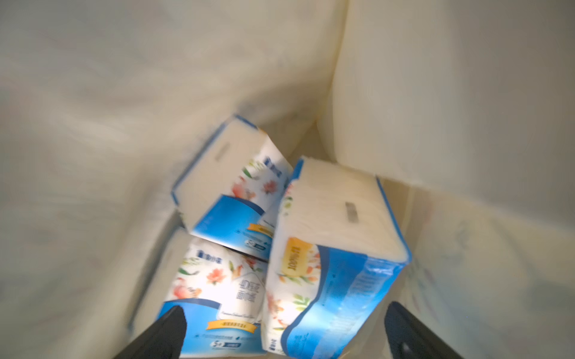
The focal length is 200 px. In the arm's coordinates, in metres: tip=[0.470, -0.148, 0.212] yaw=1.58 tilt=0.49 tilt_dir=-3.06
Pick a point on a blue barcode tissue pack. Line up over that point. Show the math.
Blue barcode tissue pack: pixel (340, 256)
Spot straight below the gripper: (286, 284)
Offset right in the picture ~ 0.029 m
Offset up in the picture ~ 0.017 m
Picture right, in the arm's axes = (cos(yaw), sin(yaw)) = (cos(1.58), sin(1.58)) = (-0.009, 1.000)
Picture up, in the arm's axes = (-sin(yaw), cos(yaw)) = (-1.000, -0.009)
Move = offset right * picture right + offset up * picture up = 0.029 * (-0.009, 1.000) + 0.017 * (-1.000, -0.009) = (-0.017, 0.029) m
Target = tip + move = (0.470, -0.148) + (-0.017, 0.029) = (0.453, -0.119) m
Length of the move = sqrt((-0.017)**2 + 0.029**2) = 0.034 m
Lined up before moving (within 0.02 m)? 0.034 >= 0.02, so no
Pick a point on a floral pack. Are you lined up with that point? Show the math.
Floral pack: pixel (218, 290)
Spot straight below the gripper: (286, 284)
Offset right in the picture ~ -0.057 m
Offset up in the picture ~ -0.026 m
Picture right, in the arm's axes = (cos(yaw), sin(yaw)) = (cos(1.58), sin(1.58)) = (-0.009, 1.000)
Picture up, in the arm's axes = (-sin(yaw), cos(yaw)) = (-1.000, -0.009)
Move = offset right * picture right + offset up * picture up = -0.057 * (-0.009, 1.000) + (-0.026) * (-1.000, -0.009) = (0.027, -0.057) m
Target = tip + move = (0.470, -0.148) + (0.027, -0.057) = (0.497, -0.205) m
Length of the move = sqrt(0.027**2 + (-0.057)**2) = 0.063 m
Lined up (within 0.02 m)? 0.063 >= 0.02, so no
